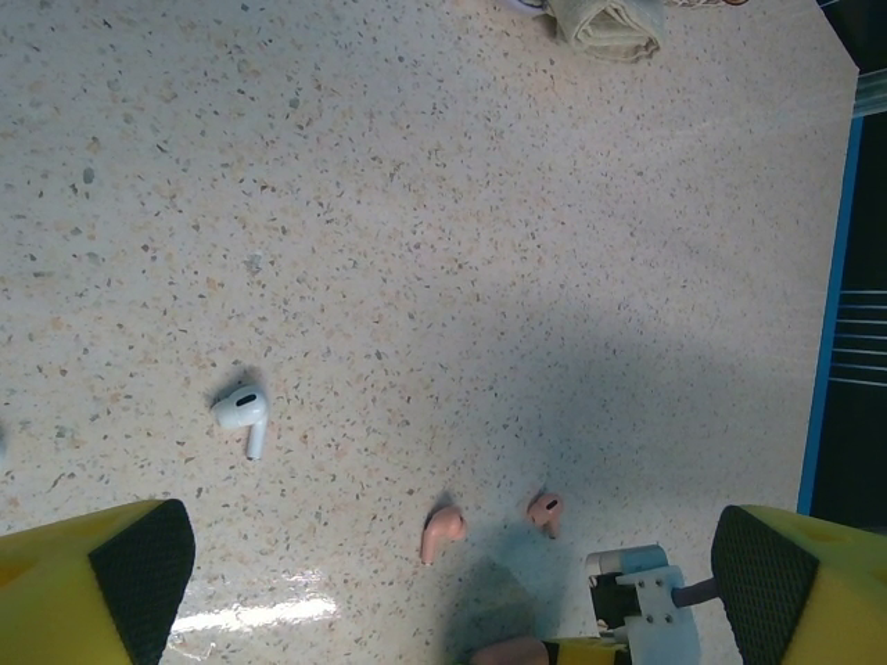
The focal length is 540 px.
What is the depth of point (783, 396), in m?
0.561
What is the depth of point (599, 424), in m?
0.371
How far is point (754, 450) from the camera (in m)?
0.527
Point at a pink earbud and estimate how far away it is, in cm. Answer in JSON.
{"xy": [448, 525], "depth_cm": 27.9}
